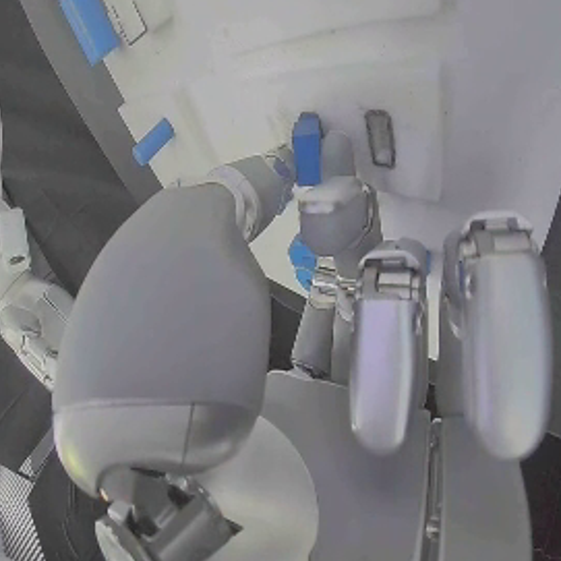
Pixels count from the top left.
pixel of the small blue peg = (307,145)
